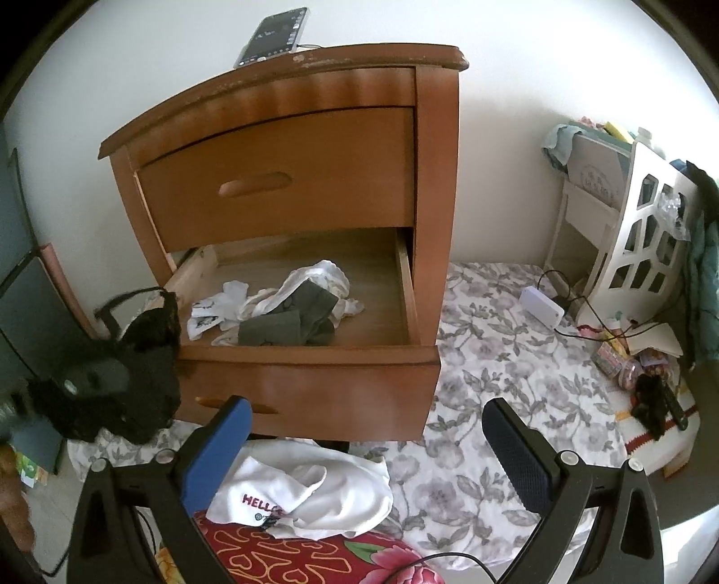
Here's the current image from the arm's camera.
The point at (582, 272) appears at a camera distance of 71.2 cm.
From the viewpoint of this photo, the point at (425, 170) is 26.6 cm away.
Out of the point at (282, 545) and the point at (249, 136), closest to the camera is the point at (282, 545).
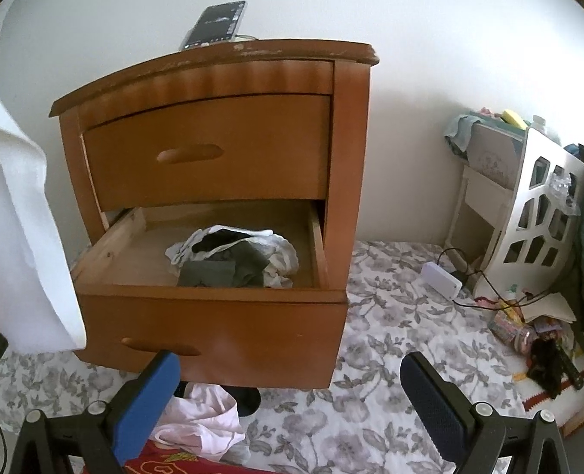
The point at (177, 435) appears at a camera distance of 21.7 cm.
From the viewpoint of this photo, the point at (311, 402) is 36.6 cm away.
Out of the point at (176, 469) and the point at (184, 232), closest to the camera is the point at (176, 469).
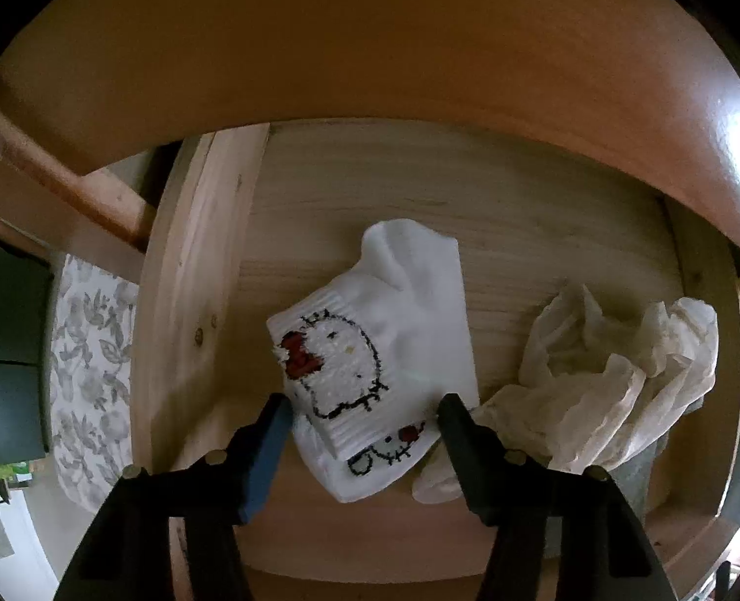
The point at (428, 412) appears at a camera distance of 11.5 cm.
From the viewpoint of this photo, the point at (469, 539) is 11.6 cm away.
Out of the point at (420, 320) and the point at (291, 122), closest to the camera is the point at (420, 320).
